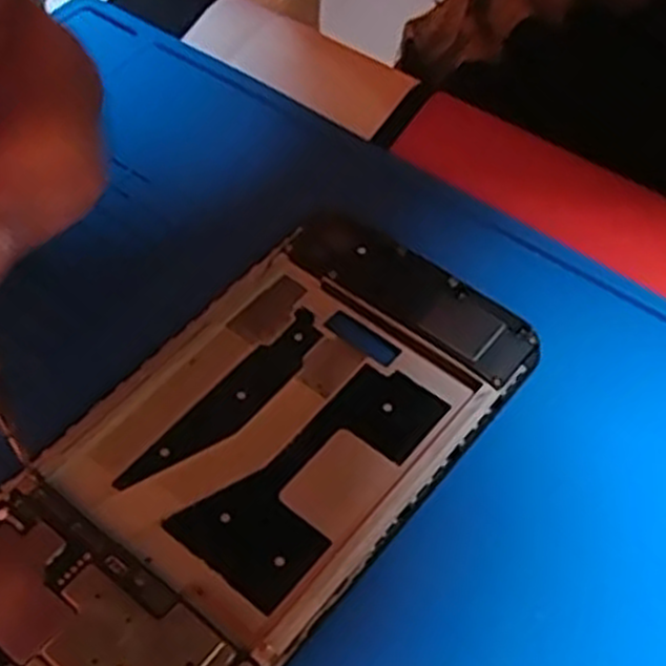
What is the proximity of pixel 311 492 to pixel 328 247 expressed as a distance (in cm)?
6.9

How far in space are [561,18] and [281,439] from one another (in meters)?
0.24

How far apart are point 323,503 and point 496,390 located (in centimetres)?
5.0

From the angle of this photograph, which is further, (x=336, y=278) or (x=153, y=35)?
(x=153, y=35)

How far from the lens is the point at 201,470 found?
7.30 inches

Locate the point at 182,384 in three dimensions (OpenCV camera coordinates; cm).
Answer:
(-3.6, 1.2, 19.9)

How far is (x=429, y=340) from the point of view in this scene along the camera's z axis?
0.21 meters

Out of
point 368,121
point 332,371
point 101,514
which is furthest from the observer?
point 368,121

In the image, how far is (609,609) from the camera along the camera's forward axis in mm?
183

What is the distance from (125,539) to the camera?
0.17m

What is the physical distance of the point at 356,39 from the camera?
1.81m

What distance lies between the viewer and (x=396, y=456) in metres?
0.19

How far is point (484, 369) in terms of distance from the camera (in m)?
0.20

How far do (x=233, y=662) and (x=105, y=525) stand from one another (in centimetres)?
4.1

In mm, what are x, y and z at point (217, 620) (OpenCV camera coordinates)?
(-23, 58, 163)

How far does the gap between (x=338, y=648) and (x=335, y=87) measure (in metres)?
0.17

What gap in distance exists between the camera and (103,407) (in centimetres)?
19.1

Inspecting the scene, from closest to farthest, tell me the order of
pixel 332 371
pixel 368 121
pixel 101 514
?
1. pixel 101 514
2. pixel 332 371
3. pixel 368 121

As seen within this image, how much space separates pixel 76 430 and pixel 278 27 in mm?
160

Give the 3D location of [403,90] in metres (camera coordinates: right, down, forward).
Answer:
(0.021, -0.074, 0.273)

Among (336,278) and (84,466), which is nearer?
(84,466)

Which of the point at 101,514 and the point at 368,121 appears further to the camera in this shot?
the point at 368,121

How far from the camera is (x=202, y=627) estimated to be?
16.1 cm
